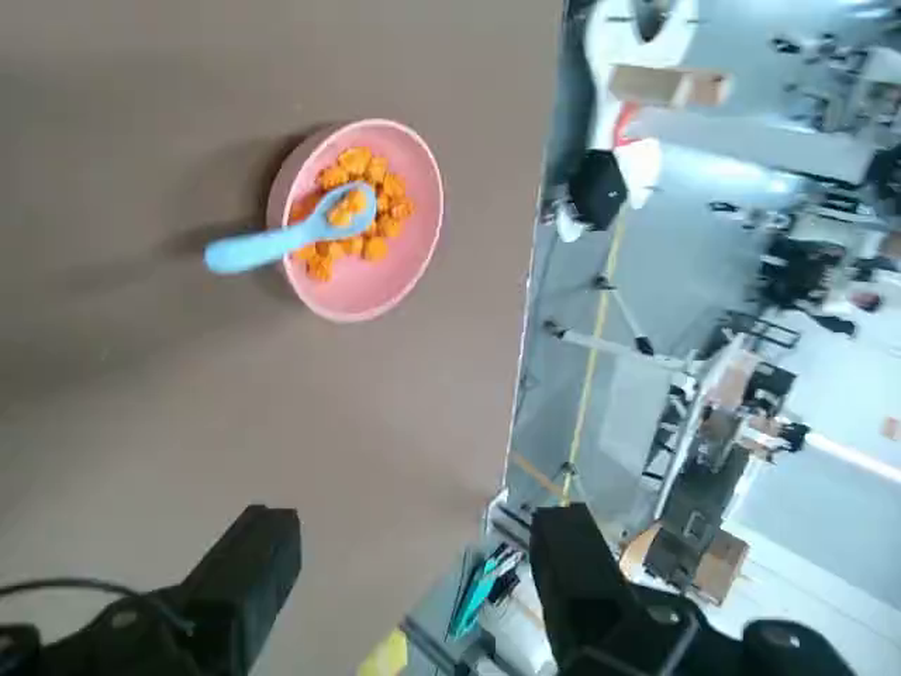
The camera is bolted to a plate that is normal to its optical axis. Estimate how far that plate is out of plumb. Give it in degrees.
33°
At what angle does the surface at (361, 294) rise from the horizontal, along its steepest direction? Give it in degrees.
69°
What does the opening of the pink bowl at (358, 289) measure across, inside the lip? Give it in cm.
13 centimeters
